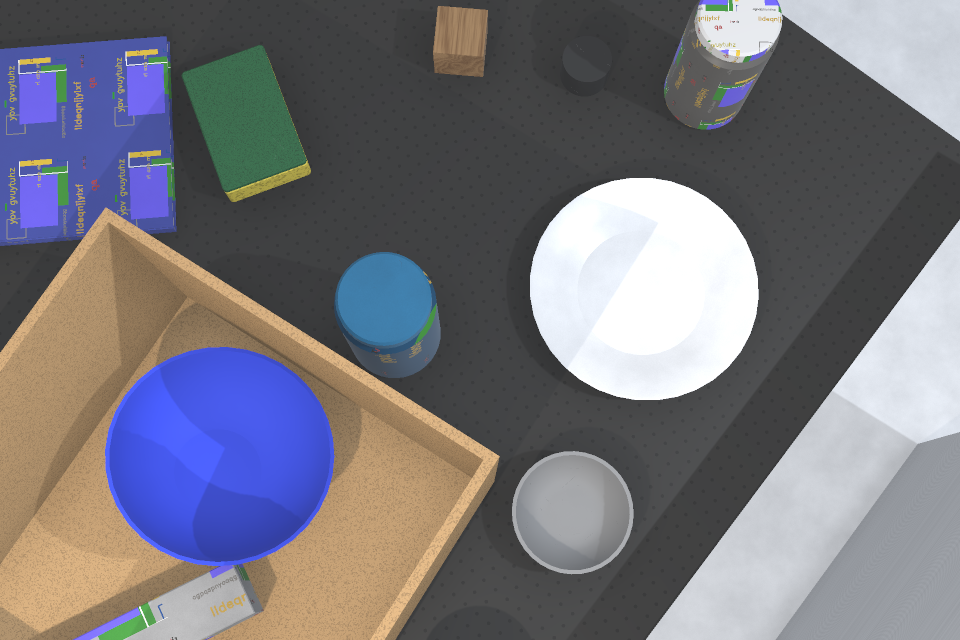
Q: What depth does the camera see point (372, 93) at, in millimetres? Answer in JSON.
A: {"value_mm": 1025}
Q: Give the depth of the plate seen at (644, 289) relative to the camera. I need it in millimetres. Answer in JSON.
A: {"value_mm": 986}
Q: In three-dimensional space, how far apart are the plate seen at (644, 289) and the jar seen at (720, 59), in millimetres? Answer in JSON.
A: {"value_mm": 199}
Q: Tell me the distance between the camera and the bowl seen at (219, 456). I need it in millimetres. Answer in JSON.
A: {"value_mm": 946}
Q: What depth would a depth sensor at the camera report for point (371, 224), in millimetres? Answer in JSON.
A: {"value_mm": 1001}
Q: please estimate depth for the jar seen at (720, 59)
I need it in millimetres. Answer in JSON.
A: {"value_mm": 889}
